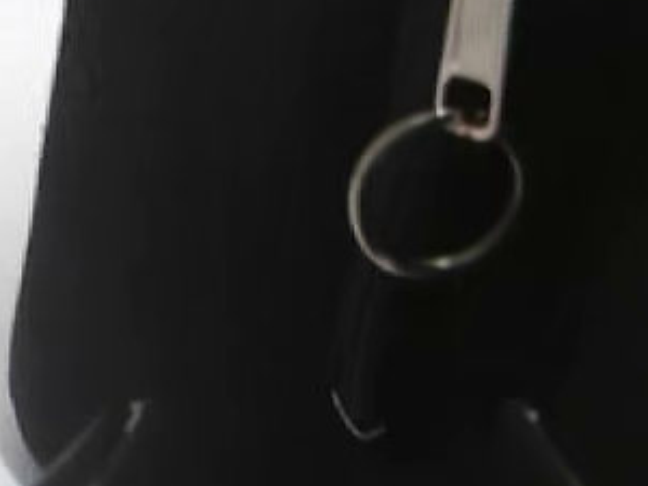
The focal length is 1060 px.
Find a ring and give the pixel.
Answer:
[437, 193]

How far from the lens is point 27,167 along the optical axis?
1.021ft

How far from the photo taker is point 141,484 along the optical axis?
107mm

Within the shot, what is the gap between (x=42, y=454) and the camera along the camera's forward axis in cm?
20.5

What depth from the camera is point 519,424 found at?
11.3cm

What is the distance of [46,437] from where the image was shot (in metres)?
0.202
